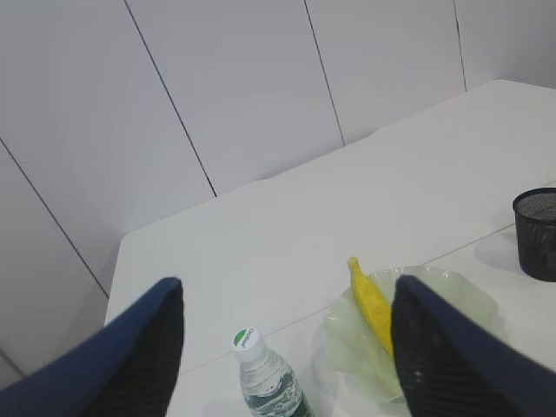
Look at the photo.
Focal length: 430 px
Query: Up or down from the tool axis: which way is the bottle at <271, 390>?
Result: down
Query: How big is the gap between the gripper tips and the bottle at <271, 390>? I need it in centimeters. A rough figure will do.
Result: 36 cm
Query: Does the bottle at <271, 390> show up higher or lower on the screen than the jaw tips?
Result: lower
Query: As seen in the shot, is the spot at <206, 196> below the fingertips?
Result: no
